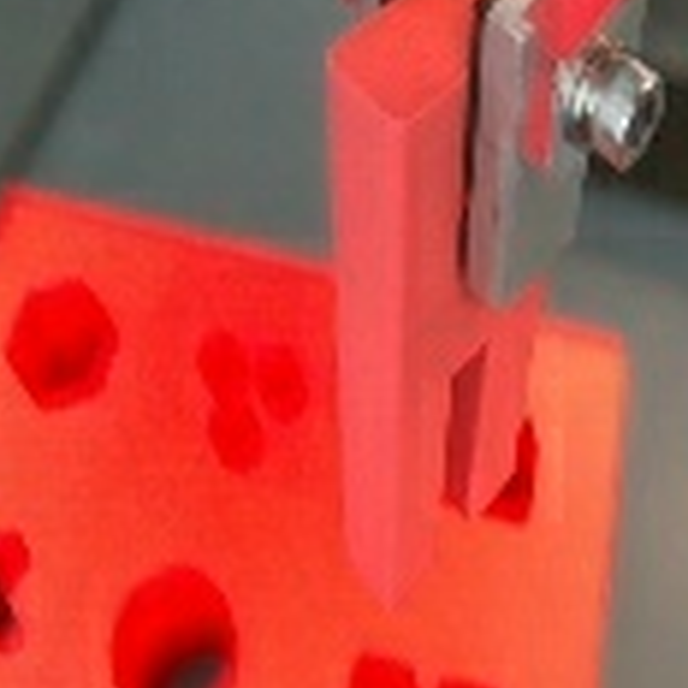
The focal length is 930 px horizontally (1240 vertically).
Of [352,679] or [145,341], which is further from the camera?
[145,341]

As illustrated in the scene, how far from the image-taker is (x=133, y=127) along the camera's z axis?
435 millimetres

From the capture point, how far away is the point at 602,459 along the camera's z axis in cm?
29.4

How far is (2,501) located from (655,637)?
22.2 cm

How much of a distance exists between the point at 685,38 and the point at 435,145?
36.1cm

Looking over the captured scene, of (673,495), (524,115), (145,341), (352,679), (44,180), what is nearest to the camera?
(524,115)

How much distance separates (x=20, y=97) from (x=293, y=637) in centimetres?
24.8

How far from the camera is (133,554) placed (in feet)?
0.942

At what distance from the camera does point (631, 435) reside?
1.163 ft

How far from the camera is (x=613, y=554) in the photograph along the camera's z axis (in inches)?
13.12

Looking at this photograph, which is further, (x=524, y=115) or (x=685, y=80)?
(x=685, y=80)

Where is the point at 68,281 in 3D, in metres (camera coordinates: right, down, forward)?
(-0.096, -0.016, 0.334)

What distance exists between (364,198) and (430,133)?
12 millimetres

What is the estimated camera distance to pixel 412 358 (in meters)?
0.144

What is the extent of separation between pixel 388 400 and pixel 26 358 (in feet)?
0.710

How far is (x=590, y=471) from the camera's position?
293 millimetres

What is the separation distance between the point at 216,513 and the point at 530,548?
98 millimetres

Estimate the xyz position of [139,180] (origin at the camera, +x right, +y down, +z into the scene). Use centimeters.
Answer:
(-9.0, -5.4, 42.1)

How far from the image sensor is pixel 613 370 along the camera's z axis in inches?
12.15

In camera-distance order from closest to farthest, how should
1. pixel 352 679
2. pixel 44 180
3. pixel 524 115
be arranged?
pixel 524 115 → pixel 352 679 → pixel 44 180

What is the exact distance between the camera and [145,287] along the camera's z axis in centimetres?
33.1

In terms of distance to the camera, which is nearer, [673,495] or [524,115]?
[524,115]

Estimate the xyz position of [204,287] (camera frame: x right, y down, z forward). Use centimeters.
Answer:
(-4.8, -1.5, 33.0)
